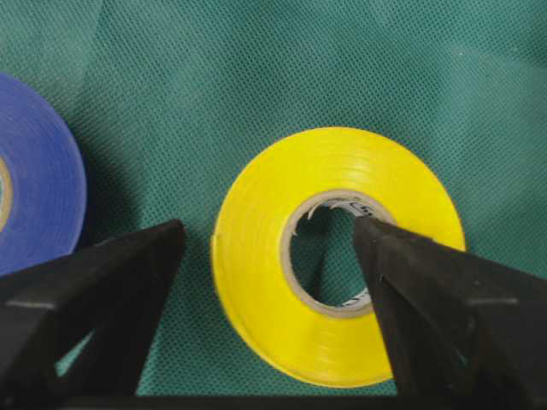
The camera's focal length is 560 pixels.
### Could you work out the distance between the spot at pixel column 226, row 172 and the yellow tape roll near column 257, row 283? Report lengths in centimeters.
3.9 cm.

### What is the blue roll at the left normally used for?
It looks like tape, which is used for sticking, sealing or marking things.

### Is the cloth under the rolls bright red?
No, it's dark green.

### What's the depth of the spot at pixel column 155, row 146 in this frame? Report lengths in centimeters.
16.8 cm.

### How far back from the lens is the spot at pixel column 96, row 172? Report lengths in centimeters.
16.4 cm.

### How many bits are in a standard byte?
Eight bits.

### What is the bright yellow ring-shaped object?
It is a roll of yellow tape.

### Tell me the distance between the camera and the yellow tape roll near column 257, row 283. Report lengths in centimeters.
15.0 cm.

